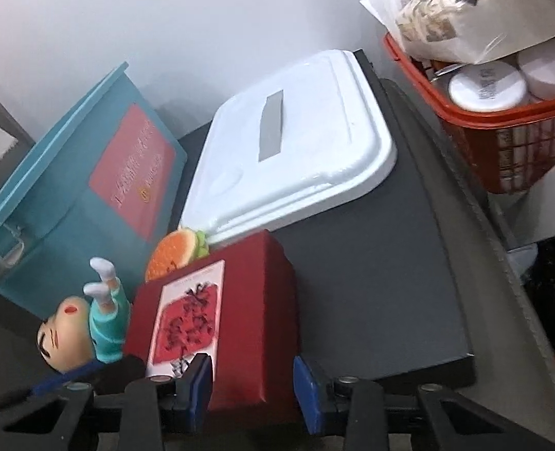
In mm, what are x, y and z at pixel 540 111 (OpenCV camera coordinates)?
(155, -72, 180)

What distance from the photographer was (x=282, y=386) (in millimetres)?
167

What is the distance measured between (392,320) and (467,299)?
0.070 metres

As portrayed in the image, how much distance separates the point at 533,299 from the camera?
1.149 ft

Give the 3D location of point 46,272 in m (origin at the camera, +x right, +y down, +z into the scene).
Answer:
(-0.189, 0.034, 0.271)

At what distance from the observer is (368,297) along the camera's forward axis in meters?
0.210

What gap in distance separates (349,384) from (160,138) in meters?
0.396

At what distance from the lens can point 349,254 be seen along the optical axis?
0.238m

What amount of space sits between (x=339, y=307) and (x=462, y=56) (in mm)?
172

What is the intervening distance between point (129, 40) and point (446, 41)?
41.5cm

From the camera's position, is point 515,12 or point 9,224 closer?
point 515,12

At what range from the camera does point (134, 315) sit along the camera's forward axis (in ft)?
0.793

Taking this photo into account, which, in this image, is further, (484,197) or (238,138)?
(238,138)

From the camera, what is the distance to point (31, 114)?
1.716 feet

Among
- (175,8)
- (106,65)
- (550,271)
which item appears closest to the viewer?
(550,271)

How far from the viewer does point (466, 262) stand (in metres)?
0.243

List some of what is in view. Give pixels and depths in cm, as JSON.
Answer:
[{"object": "black mat", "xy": [389, 294], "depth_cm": 20.4}, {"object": "box", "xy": [219, 325], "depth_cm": 19.4}, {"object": "doll", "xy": [75, 336], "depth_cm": 25.7}]

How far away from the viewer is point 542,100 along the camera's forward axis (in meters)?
0.183
